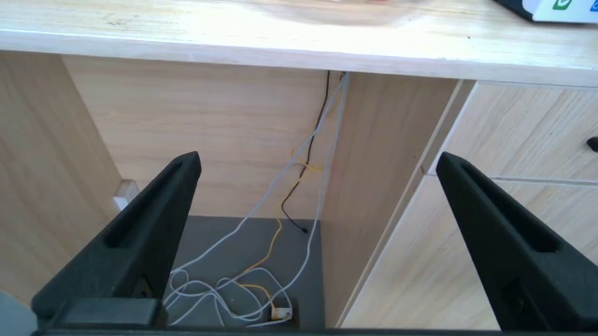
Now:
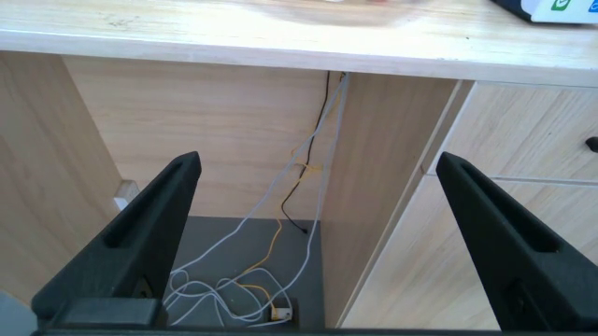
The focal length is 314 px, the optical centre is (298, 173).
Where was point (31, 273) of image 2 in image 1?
[31, 272]
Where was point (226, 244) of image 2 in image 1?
[226, 243]
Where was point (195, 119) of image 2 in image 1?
[195, 119]
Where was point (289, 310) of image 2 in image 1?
[289, 309]
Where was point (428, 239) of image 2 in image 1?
[428, 239]
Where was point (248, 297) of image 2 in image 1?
[248, 296]
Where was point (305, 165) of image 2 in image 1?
[305, 165]
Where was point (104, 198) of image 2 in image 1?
[103, 198]
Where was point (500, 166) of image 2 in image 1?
[501, 166]
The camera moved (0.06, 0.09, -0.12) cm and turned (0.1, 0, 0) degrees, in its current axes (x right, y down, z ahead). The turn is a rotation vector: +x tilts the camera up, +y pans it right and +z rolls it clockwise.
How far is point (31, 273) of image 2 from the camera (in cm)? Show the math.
Match in image 1: (31, 272)
Lens distortion: small
Without the rotation = (31, 272) rotated by (-0.1, 0, 0) degrees = (31, 273)
Parallax in x = 31 - 31 = 0 px, too small to triangulate
Depth by eye ≈ 76.8 cm
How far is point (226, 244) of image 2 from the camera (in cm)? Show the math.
Match in image 1: (226, 243)
Lens distortion: small
Without the rotation = (226, 243) rotated by (-0.1, 0, 0) degrees = (226, 244)
Parallax in x = 226 - 226 = 0 px, too small to triangulate
Depth by eye ≈ 124.3 cm
